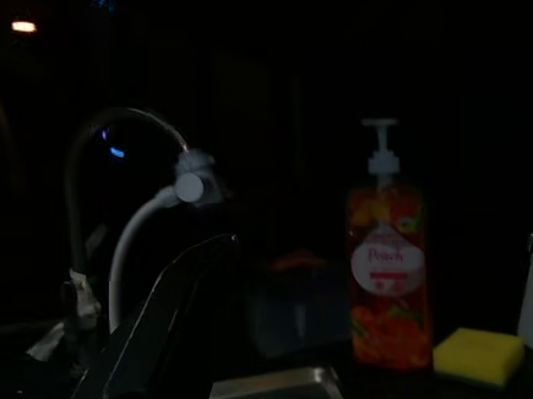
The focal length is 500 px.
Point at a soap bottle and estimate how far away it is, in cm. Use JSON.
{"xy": [386, 211], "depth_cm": 49.8}
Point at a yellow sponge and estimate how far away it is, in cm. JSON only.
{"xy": [484, 357], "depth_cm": 48.4}
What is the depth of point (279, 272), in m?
0.57
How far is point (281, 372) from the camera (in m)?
0.56
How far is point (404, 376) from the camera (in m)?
0.52
